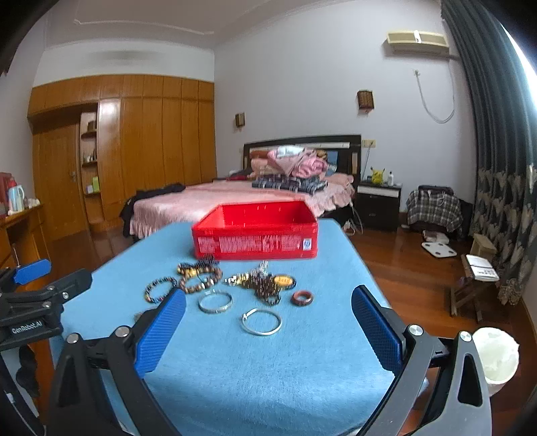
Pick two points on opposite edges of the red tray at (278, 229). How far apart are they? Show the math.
Real size ≈ 23.6 cm
Edges: (192, 233), (317, 229)
Size in pixels = sqrt((317 - 192)^2 + (233 - 229)^2) = 125 px
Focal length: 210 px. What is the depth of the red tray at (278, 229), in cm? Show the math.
Depth = focal length * real size / size in pixels = 210 * 23.6 / 125 = 39.6 cm
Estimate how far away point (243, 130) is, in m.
3.20
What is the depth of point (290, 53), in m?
2.22
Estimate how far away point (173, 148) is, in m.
3.07
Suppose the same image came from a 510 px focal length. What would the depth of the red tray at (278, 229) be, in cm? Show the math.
Depth = focal length * real size / size in pixels = 510 * 23.6 / 125 = 96.3 cm
